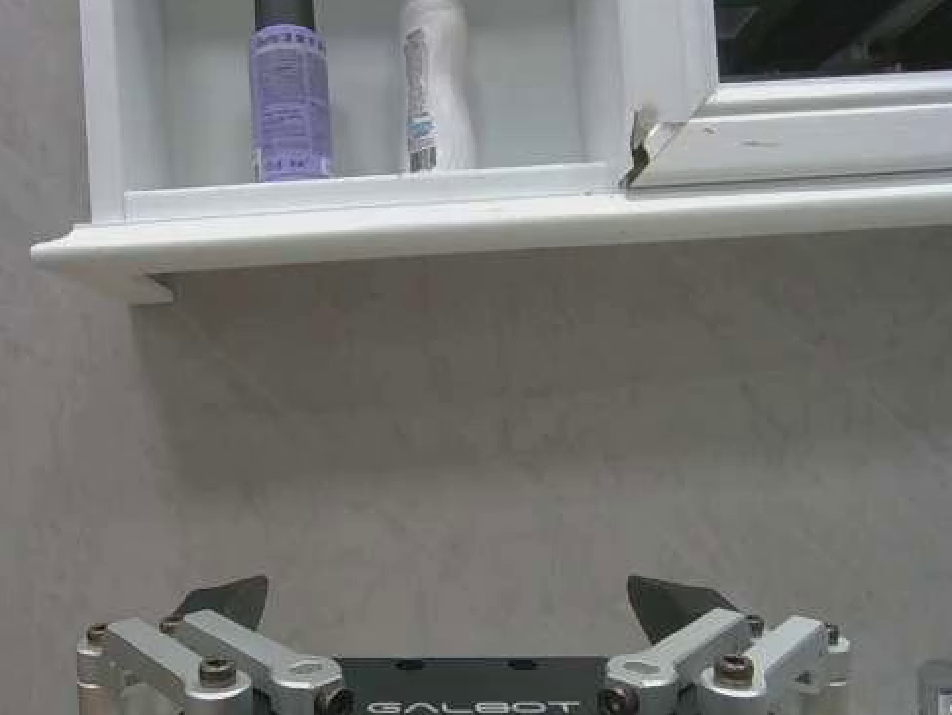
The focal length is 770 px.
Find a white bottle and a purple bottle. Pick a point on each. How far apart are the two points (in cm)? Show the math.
White bottle: pixel (434, 18), depth ~ 45.2 cm
Purple bottle: pixel (285, 48), depth ~ 42.4 cm
Difference in the image plane ~ 8.9 cm
Depth difference = 45.2 - 42.4 = 2.8 cm
Distance = sqrt(difference in the image plane**2 + depth difference**2) = sqrt(8.9**2 + 2.8**2) = 9.3 cm
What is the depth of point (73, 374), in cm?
50.4
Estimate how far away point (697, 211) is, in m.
0.386
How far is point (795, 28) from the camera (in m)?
0.439
